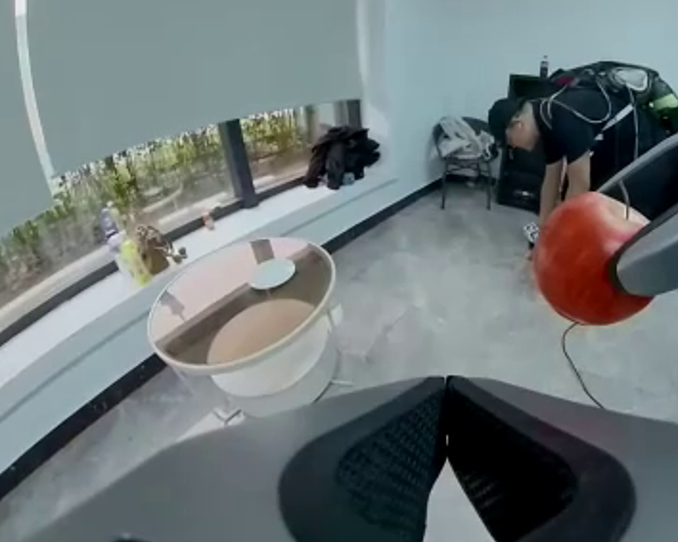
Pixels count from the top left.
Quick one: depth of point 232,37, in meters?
1.261 m

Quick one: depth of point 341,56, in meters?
1.708 m

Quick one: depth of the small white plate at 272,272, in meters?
1.034 m

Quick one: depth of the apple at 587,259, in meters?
0.102 m

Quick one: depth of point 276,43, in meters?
1.415 m

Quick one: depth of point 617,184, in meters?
0.128 m

